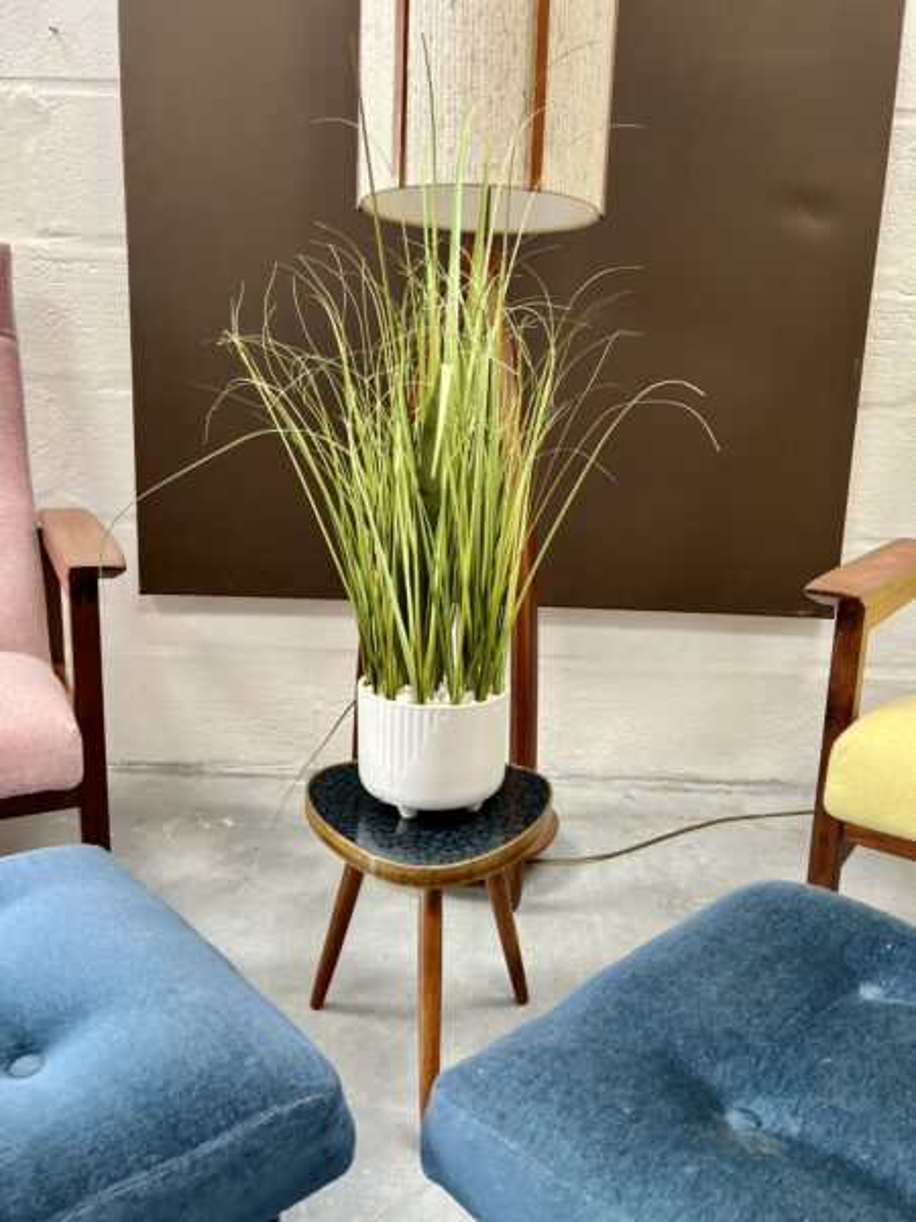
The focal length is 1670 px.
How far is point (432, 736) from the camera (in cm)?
198.2
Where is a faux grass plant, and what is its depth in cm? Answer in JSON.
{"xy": [434, 434], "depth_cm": 195.8}
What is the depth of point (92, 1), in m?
2.825
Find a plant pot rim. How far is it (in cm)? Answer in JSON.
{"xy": [430, 703], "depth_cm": 199.5}
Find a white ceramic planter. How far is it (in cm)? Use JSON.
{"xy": [432, 750], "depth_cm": 198.7}
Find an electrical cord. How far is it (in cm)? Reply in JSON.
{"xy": [662, 838], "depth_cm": 295.1}
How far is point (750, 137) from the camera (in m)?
2.816
